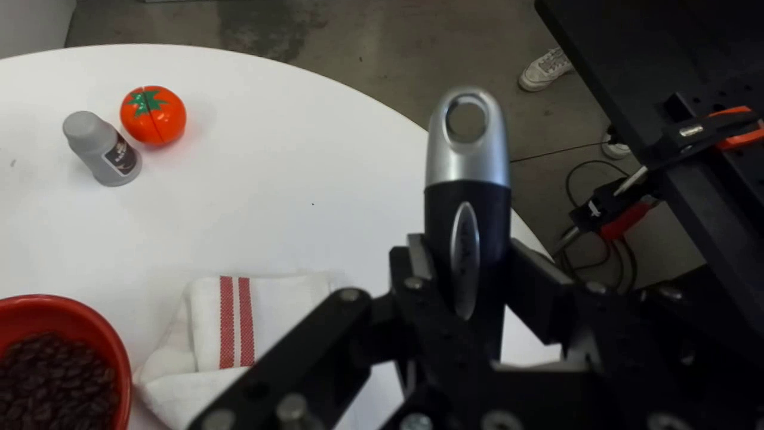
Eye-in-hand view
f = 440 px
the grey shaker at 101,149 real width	0.040 m
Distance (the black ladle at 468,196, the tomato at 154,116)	0.373 m
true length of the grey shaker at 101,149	0.077 m
